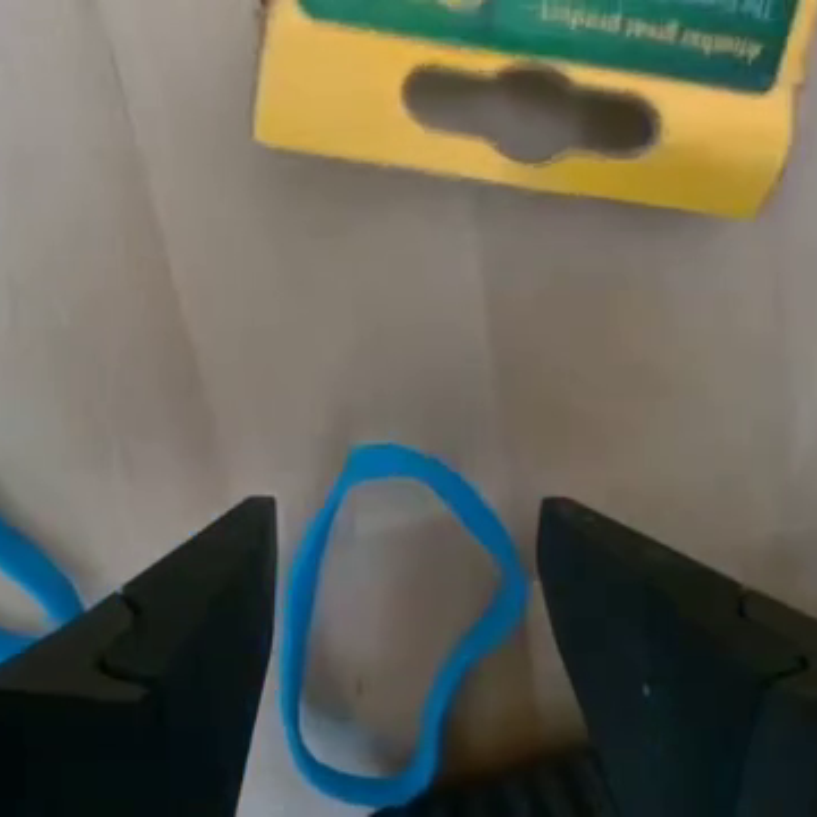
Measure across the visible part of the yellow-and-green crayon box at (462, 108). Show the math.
Real size ≈ 6.9 cm
Edges: (257, 108), (793, 108)
Size in the image = 793 − 257 = 536 px
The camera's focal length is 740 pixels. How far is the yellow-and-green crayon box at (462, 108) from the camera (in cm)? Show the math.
Depth = focal length × real size / size in the image = 740 × 6.9 / 536 = 9.5 cm
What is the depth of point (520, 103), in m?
0.095
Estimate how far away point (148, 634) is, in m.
0.064
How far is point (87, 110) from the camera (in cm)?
10.4
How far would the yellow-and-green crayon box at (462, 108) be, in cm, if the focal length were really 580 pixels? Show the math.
Depth = focal length × real size / size in the image = 580 × 6.9 / 536 = 7.5 cm
